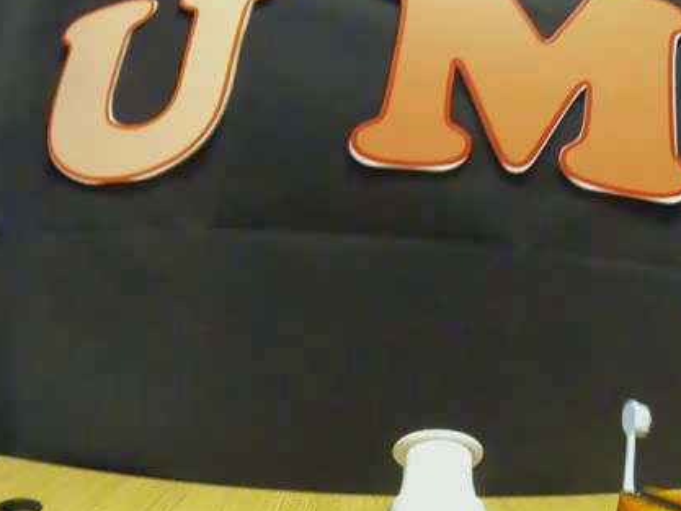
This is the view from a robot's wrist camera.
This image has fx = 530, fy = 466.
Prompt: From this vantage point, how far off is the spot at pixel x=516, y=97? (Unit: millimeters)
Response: 554 mm

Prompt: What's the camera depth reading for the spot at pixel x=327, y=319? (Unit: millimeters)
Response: 573 mm

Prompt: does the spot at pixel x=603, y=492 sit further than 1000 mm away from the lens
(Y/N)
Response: N

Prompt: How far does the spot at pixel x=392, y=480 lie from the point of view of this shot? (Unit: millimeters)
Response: 561 mm

